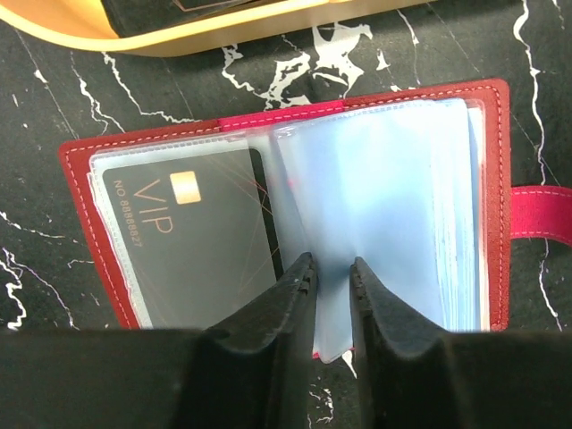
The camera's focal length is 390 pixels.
In order to align with the red card holder at (554, 214), should the arm translate left or right?
right
In order to align with the black credit card at (190, 205), should the arm translate left or right?
left
If the hand keeps moving straight where it points, how far until the fingertips are level with the black credit card at (190, 205), in millimetres? Leave out the unit.
7
how far ahead along the gripper direction is the red card holder at (554, 214)
Use millimetres. Leave out the unit.
6
